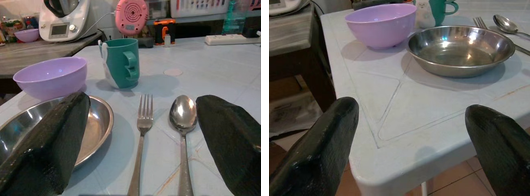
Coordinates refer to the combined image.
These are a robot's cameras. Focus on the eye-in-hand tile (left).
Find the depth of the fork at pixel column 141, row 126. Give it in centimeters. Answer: 24.3 cm
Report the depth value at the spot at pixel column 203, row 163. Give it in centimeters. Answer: 18.6 cm
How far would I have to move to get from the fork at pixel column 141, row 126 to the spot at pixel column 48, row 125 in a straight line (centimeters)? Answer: 18.9 cm
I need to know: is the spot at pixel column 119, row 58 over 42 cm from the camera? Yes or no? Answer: no
